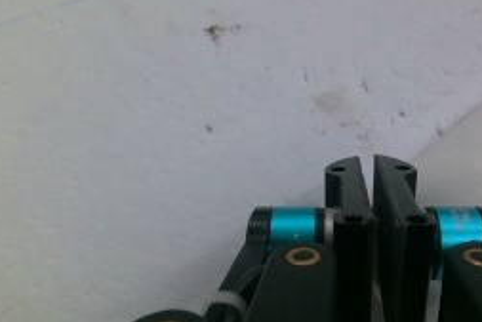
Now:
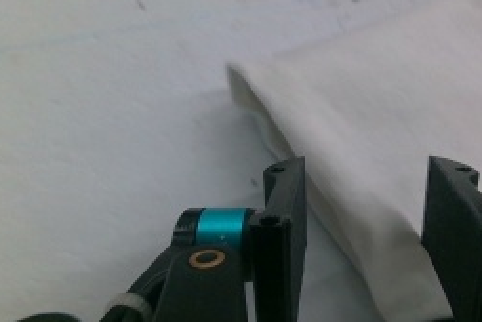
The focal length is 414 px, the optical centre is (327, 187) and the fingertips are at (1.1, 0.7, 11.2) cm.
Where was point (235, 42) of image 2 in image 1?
out of view
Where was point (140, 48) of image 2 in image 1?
[82, 19]
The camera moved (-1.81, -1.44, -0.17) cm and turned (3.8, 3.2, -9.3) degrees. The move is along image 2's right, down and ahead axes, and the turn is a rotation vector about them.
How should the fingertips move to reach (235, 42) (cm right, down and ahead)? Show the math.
Same point in image 1: out of view, so can't triangulate
Estimated depth ≈ 15.9 cm
Right of the camera = (x − centre x) × depth / focal length = (235 − 327) × 15.9 / 414 = -3.5 cm
Down from the camera = (y − centre y) × depth / focal length = (42 − 187) × 15.9 / 414 = -5.6 cm
Offset = (right, down, depth) − fingertips = (-3.5, -5.6, 15.9) − (1.1, 0.7, 11.2) = (-4.6, -6.3, 4.7) cm
Would the fingertips close on that exact spot? no
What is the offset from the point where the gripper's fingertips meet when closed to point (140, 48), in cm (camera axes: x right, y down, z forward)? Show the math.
Same point in image 1: (82, 19)
Lens distortion: small
Without the rotation = (82, 19) rotated by (-3.8, -3.2, 9.3) degrees = (86, 6)
Parallax in x = 86 − 140 = -54 px
Pixels from centre = 86 − 327 = -241 px
Depth = (focal length × move right − pixels from centre × move ahead) / parallax = (414 × (-1.81) − (-241) × (-0.17)) / (-54) = (-749.34 − 40.97) / (-54) = -790.31 / (-54) = 14.6 cm
Right of the camera = (x − centre x) × depth / focal length = (140 − 327) × 14.6 / 414 = -6.6 cm
Down from the camera = (y − centre y) × depth / focal length = (48 − 187) × 14.6 / 414 = -4.9 cm
Offset = (right, down, depth) − fingertips = (-6.6, -4.9, 14.6) − (1.1, 0.7, 11.2) = (-7.7, -5.6, 3.4) cm
Would the fingertips close on that exact spot? no
